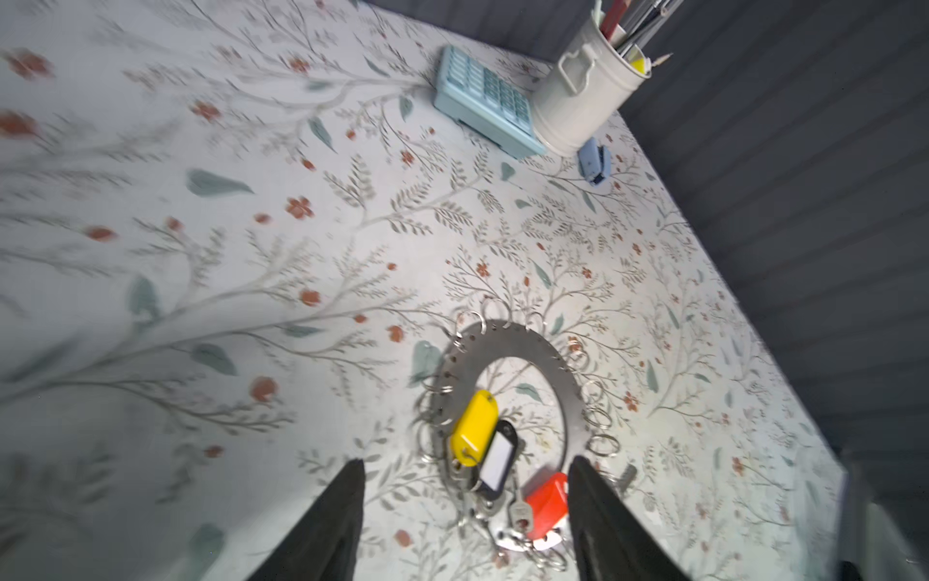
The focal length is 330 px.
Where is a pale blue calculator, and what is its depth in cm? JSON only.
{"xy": [475, 98], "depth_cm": 33.1}
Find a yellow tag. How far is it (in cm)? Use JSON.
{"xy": [469, 440], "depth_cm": 20.0}
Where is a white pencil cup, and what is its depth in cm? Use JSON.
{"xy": [591, 81], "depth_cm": 35.2}
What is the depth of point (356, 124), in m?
0.271
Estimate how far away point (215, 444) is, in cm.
14.9
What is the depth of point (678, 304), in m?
0.427
